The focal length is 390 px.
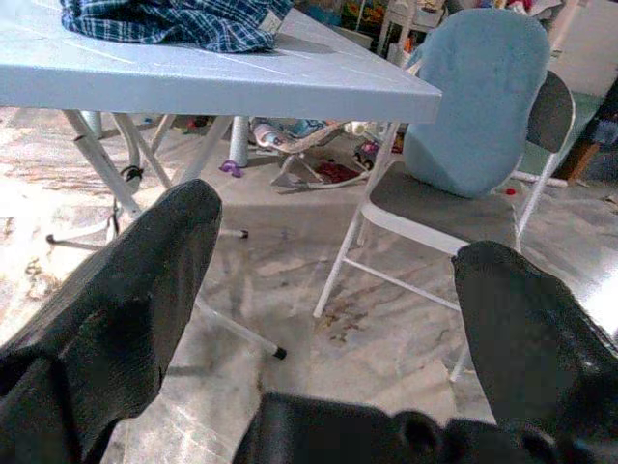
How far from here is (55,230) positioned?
116.9 centimetres

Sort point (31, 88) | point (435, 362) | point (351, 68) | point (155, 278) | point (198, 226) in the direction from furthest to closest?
point (435, 362) → point (351, 68) → point (31, 88) → point (198, 226) → point (155, 278)

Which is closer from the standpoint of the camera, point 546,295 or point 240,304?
point 546,295

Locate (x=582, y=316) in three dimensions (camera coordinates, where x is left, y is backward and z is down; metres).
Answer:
(-0.048, -0.068, 0.015)

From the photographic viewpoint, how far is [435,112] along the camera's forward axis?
53.4 cm

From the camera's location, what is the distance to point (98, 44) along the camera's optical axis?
44.8cm

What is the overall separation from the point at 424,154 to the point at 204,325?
72.1 centimetres

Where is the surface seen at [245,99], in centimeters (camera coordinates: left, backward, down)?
(6.9, -43.6, -14.5)

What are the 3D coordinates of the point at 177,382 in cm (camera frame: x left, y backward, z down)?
(29.6, -88.6, 34.8)

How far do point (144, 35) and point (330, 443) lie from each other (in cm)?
54.5

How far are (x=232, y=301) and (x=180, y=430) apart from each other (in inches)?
14.29

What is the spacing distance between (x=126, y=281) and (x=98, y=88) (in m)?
0.40

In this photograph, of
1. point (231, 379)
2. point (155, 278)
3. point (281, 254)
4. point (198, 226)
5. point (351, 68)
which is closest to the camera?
point (155, 278)

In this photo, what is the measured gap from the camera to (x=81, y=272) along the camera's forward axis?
0.07 metres

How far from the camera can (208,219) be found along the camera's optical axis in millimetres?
87

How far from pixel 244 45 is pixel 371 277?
0.91 m

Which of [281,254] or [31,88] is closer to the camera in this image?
[31,88]

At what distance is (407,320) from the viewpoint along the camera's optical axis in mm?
1157

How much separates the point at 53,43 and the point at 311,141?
1.10 metres

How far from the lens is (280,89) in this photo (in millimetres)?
443

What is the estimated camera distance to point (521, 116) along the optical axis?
0.94 m

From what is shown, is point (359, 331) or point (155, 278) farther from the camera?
point (359, 331)

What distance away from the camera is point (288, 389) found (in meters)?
0.92
